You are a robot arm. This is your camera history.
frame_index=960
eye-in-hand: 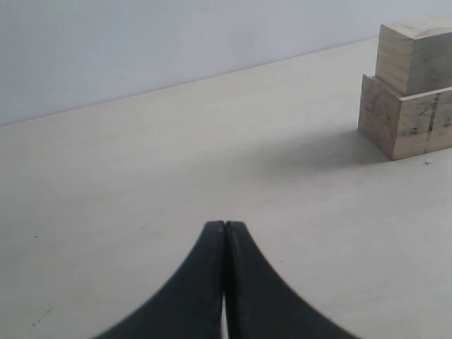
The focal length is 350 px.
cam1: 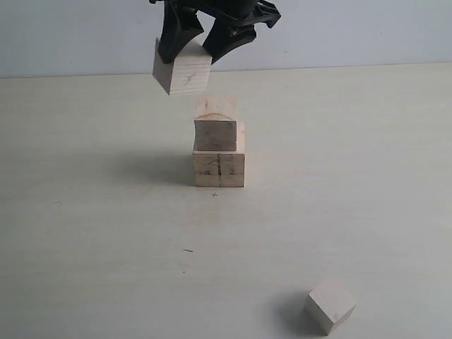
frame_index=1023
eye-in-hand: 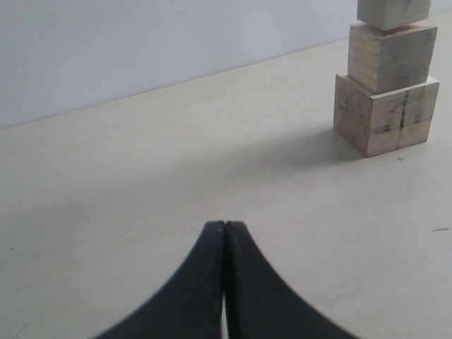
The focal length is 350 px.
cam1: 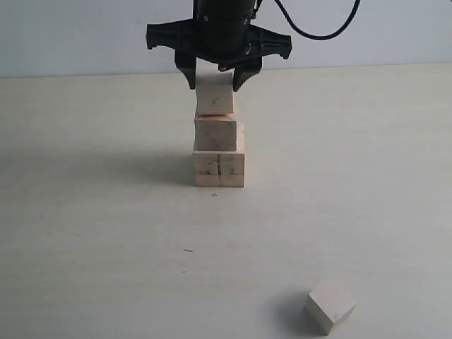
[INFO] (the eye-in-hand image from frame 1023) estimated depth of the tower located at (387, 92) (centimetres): 37.9
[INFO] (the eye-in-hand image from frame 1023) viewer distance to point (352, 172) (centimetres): 39.7
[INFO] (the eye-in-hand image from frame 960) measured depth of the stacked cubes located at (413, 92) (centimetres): 36.6
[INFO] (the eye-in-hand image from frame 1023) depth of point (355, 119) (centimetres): 41.4
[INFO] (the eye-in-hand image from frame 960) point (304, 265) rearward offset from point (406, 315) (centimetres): 4.7
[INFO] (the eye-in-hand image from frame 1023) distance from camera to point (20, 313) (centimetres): 31.2
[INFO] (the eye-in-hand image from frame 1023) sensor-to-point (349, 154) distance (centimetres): 42.5
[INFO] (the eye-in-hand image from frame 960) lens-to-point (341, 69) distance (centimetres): 62.7
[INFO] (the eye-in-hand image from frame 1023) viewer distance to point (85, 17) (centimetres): 57.8
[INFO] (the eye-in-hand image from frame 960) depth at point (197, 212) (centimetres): 38.2
